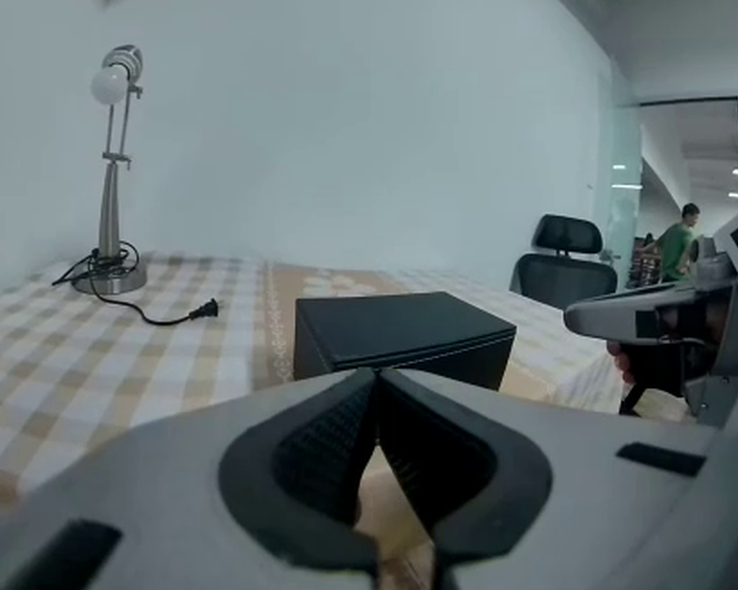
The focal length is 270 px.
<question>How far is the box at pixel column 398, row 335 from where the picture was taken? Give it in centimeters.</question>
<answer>23.2 cm</answer>
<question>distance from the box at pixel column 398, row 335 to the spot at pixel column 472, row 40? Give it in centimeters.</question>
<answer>116.6 cm</answer>
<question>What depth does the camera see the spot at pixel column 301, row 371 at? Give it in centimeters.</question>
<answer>26.3 cm</answer>
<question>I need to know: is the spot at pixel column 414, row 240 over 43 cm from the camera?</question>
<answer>yes</answer>
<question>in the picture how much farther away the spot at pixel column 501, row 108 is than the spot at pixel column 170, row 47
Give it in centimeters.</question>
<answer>45.2 cm</answer>
